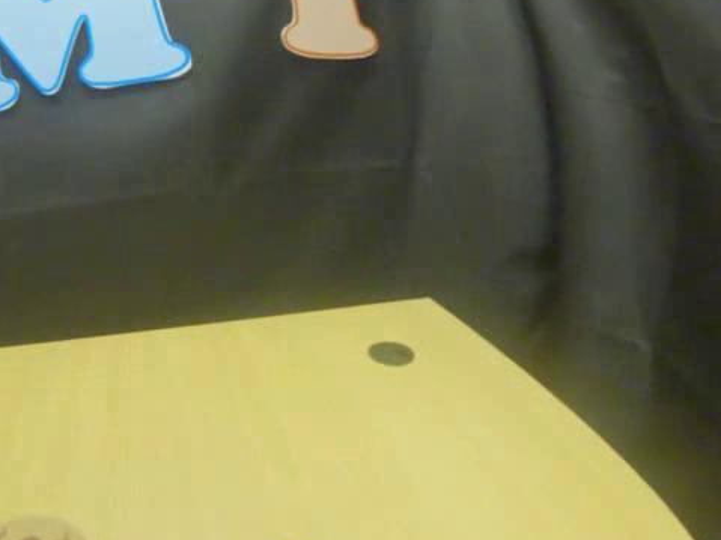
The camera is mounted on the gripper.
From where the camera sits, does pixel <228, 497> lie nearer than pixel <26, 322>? Yes.
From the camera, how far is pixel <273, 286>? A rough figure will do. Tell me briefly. Close to 66 centimeters.
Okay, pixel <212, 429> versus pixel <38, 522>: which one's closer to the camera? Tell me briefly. It looks like pixel <38, 522> is nearer.
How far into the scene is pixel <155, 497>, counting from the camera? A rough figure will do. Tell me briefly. About 29 centimeters.
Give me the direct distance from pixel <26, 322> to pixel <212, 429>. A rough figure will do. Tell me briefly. The distance is about 39 centimeters.
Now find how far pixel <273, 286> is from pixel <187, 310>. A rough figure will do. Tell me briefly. About 12 centimeters apart.
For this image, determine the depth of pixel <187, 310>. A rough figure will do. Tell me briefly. It's about 63 centimeters away.
